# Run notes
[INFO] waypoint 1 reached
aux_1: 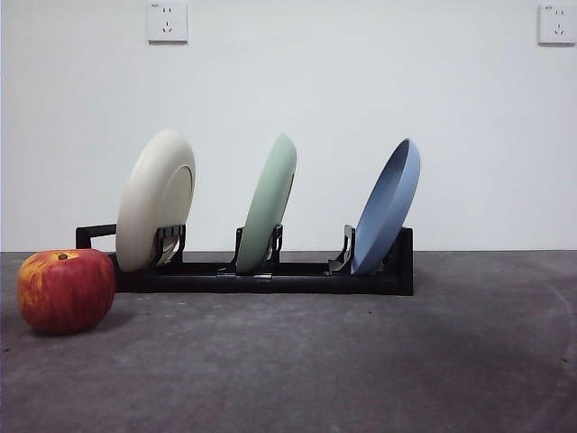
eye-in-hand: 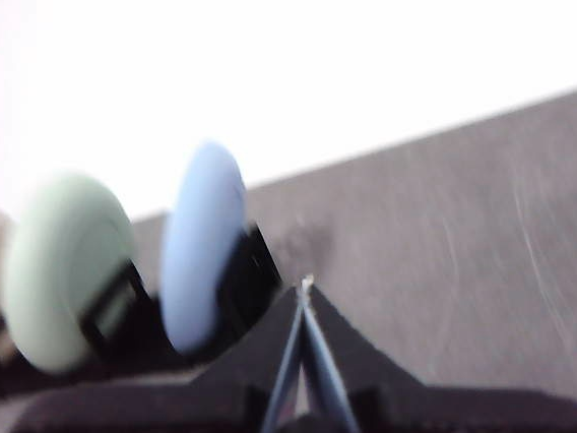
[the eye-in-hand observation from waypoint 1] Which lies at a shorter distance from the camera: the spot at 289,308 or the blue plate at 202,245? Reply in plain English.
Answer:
The spot at 289,308 sits closer.
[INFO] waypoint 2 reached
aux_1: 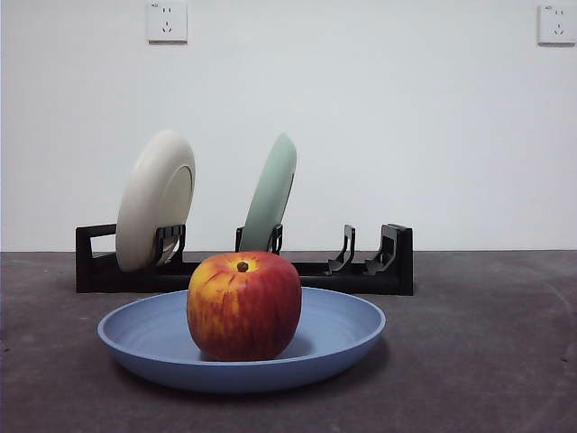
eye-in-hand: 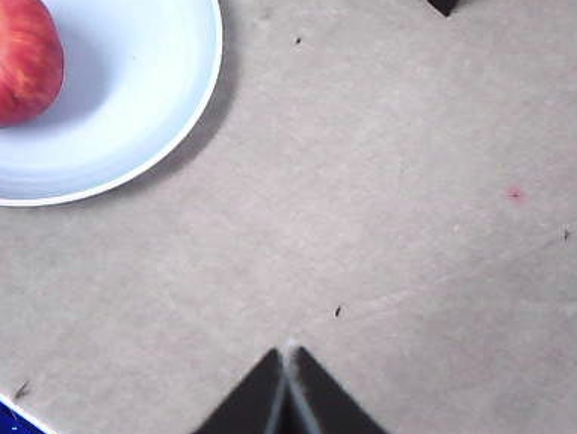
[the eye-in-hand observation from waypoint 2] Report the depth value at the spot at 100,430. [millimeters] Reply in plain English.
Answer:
Around 324 millimeters.
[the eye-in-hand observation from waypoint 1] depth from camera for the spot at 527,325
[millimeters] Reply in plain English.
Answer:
Roughly 349 millimeters.
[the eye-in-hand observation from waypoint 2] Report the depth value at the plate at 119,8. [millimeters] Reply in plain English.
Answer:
Somewhere near 396 millimeters.
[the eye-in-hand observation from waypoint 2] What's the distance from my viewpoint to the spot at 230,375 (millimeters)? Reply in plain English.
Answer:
344 millimeters.
